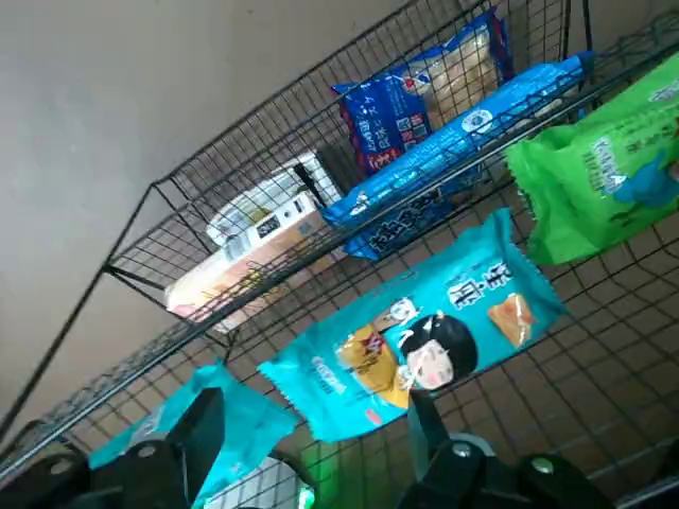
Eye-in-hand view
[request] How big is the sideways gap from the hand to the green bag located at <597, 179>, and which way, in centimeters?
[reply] right 9.5 cm
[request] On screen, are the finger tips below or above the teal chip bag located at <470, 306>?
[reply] below
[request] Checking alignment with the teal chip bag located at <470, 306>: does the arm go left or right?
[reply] right
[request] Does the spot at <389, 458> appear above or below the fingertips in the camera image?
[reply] below
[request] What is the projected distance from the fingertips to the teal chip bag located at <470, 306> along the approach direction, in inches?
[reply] 0.3 in
